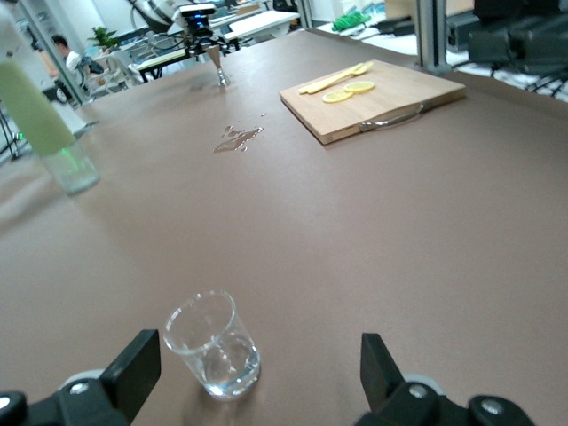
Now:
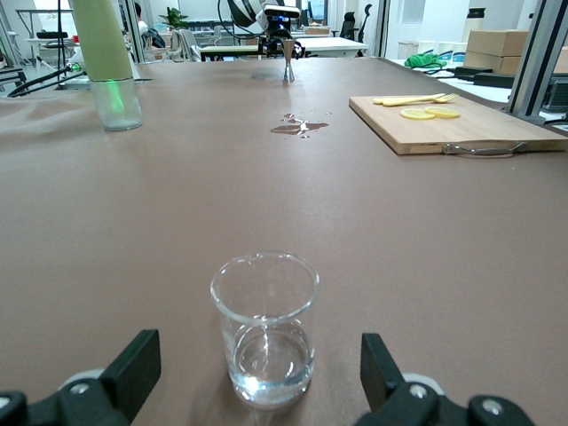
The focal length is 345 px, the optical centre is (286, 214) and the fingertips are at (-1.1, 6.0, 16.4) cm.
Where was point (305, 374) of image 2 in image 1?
[253, 364]
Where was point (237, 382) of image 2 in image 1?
[209, 389]
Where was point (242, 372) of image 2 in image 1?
[210, 381]
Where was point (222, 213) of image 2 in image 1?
[185, 250]
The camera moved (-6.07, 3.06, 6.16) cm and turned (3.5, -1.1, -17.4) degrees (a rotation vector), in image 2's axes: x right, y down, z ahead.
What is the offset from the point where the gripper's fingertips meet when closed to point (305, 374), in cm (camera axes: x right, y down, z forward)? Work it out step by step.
In image 1: (253, 364)
Lens distortion: small
With the camera's turn undone = (253, 364) rotated by (-3.5, 1.1, 17.4) degrees = (211, 373)
Shift in x = 211 − 305 = -94 px
Pixels from centre = 211 − 286 = -75 px
Depth = (focal length × move right − pixels from centre × move ahead) ÷ shift = (345 × (-6.07) − (-75) × 6.16) ÷ (-94) = (-2094.15 − (-462)) ÷ (-94) = -1632.15 ÷ (-94) = 17.4 cm
Right of the camera = (x − centre x) × depth ÷ focal length = (305 − 286) × 17.4 ÷ 345 = 1.0 cm
Down from the camera = (y − centre y) × depth ÷ focal length = (374 − 214) × 17.4 ÷ 345 = 8.1 cm
From the fingertips = (right, down, depth) − fingertips = (1.0, 8.1, 17.4) − (-1.1, 6.0, 16.4) = (2.1, 2.1, 1.0) cm
Between the fingers? no
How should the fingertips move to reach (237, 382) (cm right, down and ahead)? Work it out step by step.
In image 1: (209, 389)
Lens distortion: small
With the camera's turn undone = (209, 389) rotated by (-3.5, 1.1, 17.4) degrees = (160, 384)
Shift in x = 160 − 237 = -77 px
Pixels from centre = 160 − 286 = -126 px
Depth = (focal length × move right − pixels from centre × move ahead) ÷ shift = (345 × (-6.07) − (-126) × 6.16) ÷ (-77) = (-2094.15 − (-776.16)) ÷ (-77) = -1317.99 ÷ (-77) = 17.1 cm
Right of the camera = (x − centre x) × depth ÷ focal length = (237 − 286) × 17.1 ÷ 345 = -2.4 cm
Down from the camera = (y − centre y) × depth ÷ focal length = (382 − 214) × 17.1 ÷ 345 = 8.3 cm
From the fingertips = (right, down, depth) − fingertips = (-2.4, 8.3, 17.1) − (-1.1, 6.0, 16.4) = (-1.3, 2.3, 0.7) cm
Between the fingers? no
